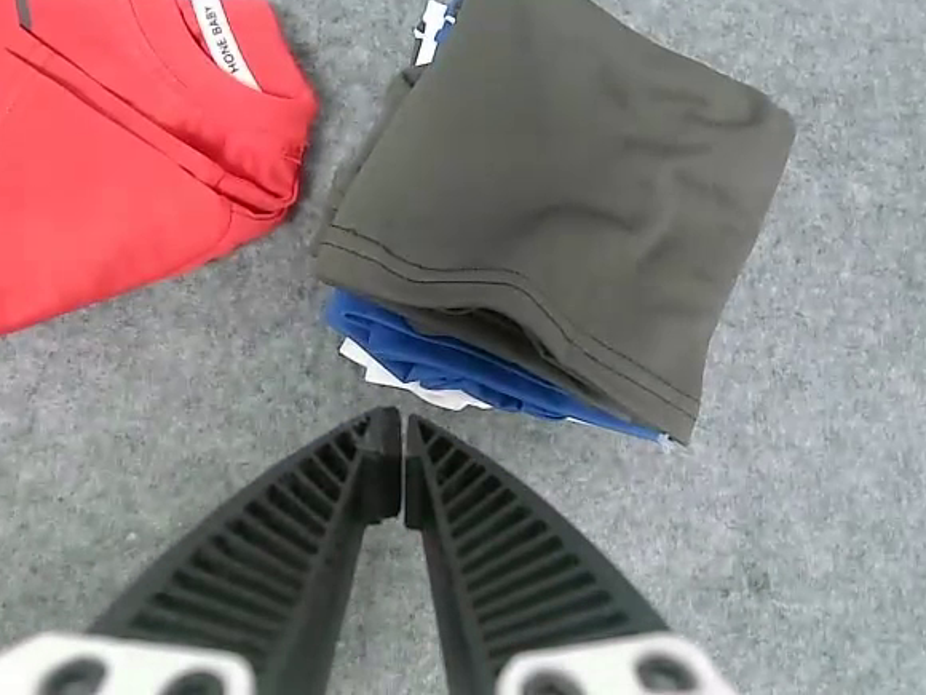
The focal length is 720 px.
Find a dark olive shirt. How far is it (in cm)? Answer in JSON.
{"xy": [564, 198], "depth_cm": 28.6}
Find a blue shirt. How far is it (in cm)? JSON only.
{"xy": [449, 357], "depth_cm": 26.9}
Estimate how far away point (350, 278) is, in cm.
24.6
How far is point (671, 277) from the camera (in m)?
0.289
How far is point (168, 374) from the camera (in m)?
0.278
